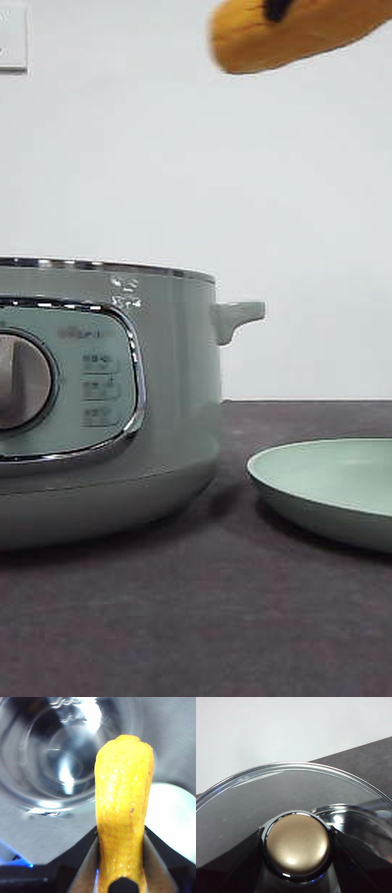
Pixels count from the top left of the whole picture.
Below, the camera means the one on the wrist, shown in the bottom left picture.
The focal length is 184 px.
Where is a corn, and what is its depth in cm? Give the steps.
Position in the image: (124, 806)
Edges: (95, 813), (146, 813)
Size in pixels = 146 − 95 = 51 px
Physical size ≈ 3.0 cm
Depth = focal length × physical size / size in pixels = 184 × 3.0 / 51 = 10.8 cm
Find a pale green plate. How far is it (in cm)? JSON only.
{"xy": [178, 823], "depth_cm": 38.1}
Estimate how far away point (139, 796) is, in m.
0.105
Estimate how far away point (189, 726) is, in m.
0.400
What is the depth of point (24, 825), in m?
0.392
